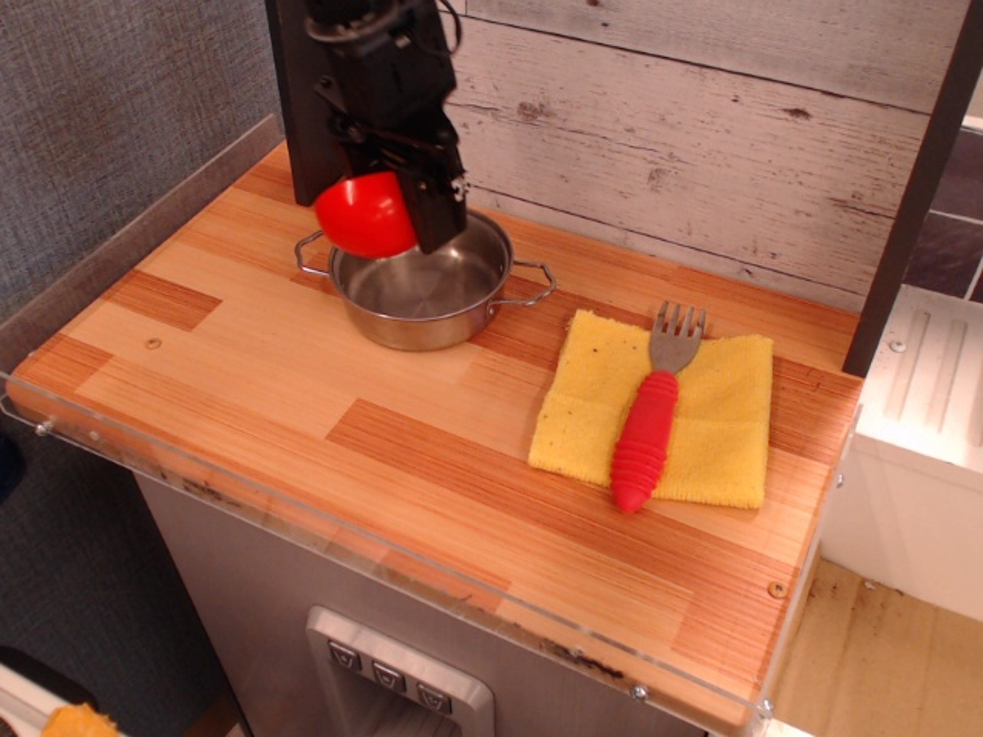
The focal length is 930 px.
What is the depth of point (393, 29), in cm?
39.8
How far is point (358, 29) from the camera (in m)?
0.383
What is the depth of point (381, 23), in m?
0.386
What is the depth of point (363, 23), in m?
0.386
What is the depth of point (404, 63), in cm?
40.9
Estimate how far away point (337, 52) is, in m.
0.403
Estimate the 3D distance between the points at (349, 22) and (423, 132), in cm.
5.4
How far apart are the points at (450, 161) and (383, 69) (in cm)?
4.9
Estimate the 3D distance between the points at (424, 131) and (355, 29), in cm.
5.0
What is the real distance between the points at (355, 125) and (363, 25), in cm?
5.2
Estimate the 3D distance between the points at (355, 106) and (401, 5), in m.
0.049
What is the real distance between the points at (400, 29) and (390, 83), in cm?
2.3
